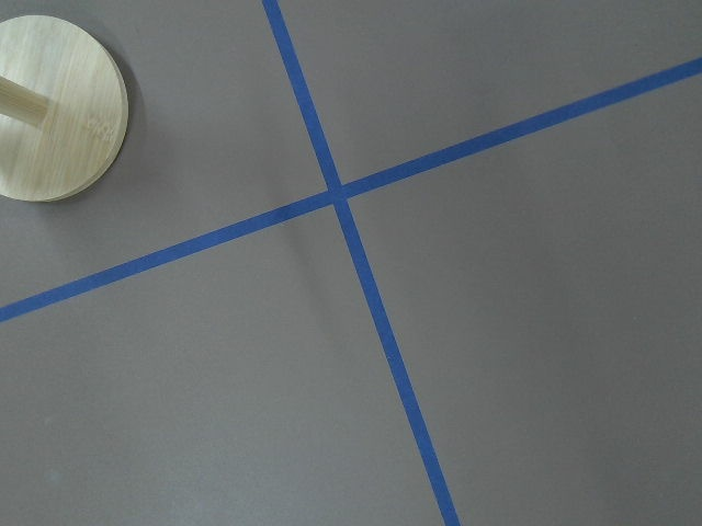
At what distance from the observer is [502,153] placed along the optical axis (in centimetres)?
34.6

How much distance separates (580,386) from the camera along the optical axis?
1.141ft

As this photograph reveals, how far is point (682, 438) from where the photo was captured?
345mm

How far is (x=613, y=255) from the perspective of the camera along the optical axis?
0.344 m

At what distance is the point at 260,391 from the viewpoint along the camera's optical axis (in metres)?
0.359

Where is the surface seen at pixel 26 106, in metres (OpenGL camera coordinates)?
(-0.209, 0.103, -0.327)

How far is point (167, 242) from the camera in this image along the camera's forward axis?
35.9 cm

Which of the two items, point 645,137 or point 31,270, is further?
point 31,270

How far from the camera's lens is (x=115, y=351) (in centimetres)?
36.3

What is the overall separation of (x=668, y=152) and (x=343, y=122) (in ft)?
0.718

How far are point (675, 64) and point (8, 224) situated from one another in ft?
1.556

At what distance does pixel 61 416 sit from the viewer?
1.202 feet

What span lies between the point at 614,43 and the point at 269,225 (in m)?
0.263

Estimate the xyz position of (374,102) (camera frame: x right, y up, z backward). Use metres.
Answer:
(0.016, 0.112, -0.349)

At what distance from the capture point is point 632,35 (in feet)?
1.113

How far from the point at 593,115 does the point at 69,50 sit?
1.173 ft

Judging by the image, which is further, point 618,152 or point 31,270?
point 31,270

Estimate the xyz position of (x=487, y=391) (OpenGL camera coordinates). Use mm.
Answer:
(94, -87, -351)

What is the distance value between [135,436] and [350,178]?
239 mm

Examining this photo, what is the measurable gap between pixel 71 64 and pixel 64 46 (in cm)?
1.3
